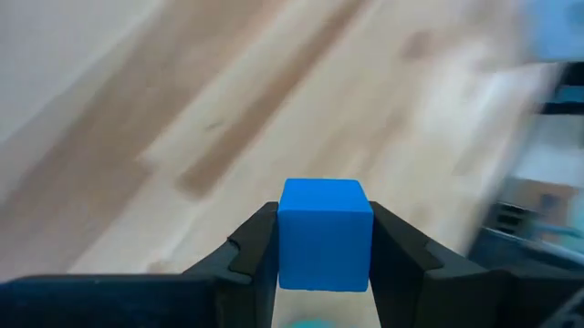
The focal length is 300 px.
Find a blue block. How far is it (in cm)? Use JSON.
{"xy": [326, 233], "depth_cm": 9.0}
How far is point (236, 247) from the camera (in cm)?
7.0
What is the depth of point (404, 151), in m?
0.274
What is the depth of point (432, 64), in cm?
27.8
